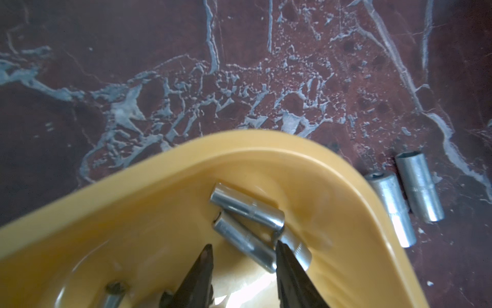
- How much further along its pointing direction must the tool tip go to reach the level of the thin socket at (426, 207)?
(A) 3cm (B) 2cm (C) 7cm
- A
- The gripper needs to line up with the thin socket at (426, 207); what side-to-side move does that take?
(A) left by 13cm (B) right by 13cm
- B
